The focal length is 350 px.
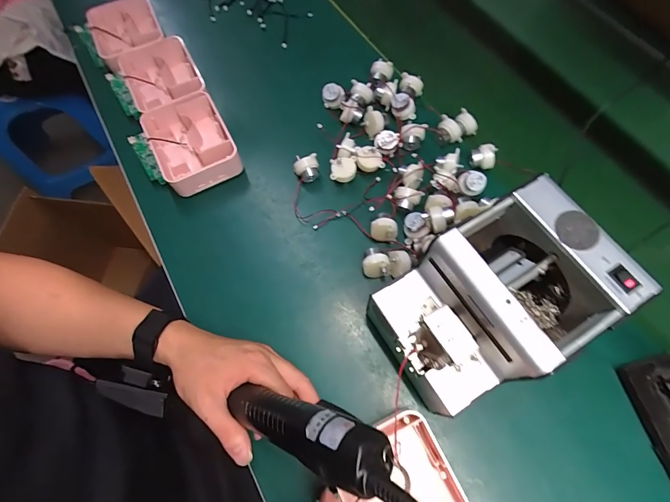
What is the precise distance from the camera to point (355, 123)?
1.634 feet

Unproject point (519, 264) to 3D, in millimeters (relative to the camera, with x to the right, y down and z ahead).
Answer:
(161, 12, 302)

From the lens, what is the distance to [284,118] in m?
0.859

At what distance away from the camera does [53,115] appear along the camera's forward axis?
1307 millimetres

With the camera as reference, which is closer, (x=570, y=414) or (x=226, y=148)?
(x=570, y=414)

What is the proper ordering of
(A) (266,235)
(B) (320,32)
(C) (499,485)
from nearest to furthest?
(C) (499,485), (A) (266,235), (B) (320,32)

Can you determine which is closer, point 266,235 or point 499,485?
point 499,485

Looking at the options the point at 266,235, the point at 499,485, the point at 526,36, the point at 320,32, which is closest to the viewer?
the point at 499,485

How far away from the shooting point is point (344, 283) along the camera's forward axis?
424mm

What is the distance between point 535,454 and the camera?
35.1cm

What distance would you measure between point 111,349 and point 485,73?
116.1 cm

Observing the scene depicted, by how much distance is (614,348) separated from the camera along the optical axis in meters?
0.379

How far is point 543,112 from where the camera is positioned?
1.096 metres

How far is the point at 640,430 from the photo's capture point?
356 mm

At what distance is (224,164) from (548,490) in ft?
1.656

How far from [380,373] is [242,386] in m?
0.149

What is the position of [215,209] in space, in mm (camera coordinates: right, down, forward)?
(-171, -59, 495)

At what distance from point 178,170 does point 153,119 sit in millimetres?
80

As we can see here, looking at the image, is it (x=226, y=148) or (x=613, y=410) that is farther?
(x=226, y=148)

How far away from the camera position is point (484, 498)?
337 mm

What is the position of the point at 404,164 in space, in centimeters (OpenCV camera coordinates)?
(9.1, -11.3, 45.3)

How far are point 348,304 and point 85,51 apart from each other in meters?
0.589

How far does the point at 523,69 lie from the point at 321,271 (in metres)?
0.974
